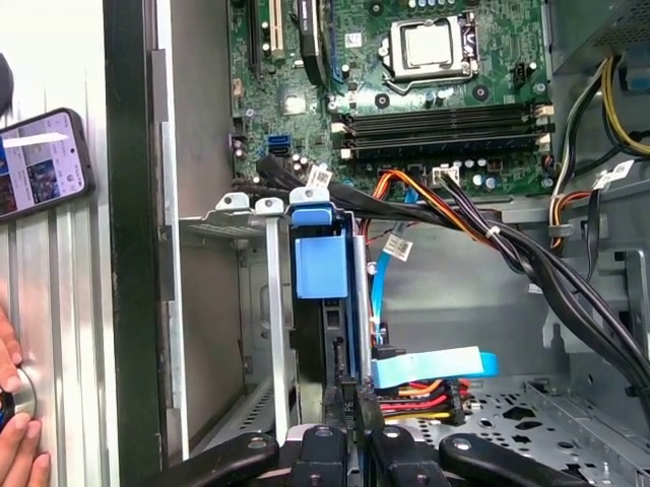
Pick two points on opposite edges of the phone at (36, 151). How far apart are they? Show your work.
Actual size ≈ 8.0 cm
Edge pixels: (28, 119), (50, 207)
Size in the image = √((50 − 28)² + (207 − 119)²) = 91 px
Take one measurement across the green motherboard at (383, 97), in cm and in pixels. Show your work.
Actual size ≈ 24.5 cm
Edge pixels: (232, 97), (548, 97)
Size in the image = 548 − 232 = 316 px
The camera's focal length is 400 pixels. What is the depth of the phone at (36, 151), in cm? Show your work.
Depth = focal length × actual size ÷ size in the image = 400 × 8.0 ÷ 91 = 35.2 cm
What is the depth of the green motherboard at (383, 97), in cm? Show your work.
Depth = focal length × actual size ÷ size in the image = 400 × 24.5 ÷ 316 = 31.0 cm
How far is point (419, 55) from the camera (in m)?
0.31
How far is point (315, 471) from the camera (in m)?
0.09
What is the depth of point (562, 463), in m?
0.20
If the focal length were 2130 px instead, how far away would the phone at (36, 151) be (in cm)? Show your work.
Depth = focal length × actual size ÷ size in the image = 2130 × 8.0 ÷ 91 = 187.3 cm
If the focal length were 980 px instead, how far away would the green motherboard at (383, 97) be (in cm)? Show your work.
Depth = focal length × actual size ÷ size in the image = 980 × 24.5 ÷ 316 = 76.0 cm
